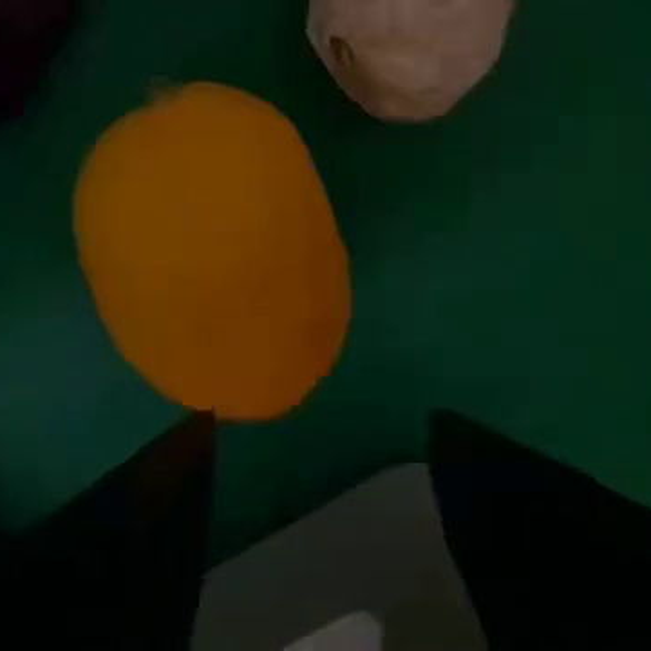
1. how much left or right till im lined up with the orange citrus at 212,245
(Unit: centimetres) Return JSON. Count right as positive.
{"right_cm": -2.2}
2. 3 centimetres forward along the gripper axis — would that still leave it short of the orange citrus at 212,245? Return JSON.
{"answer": false}
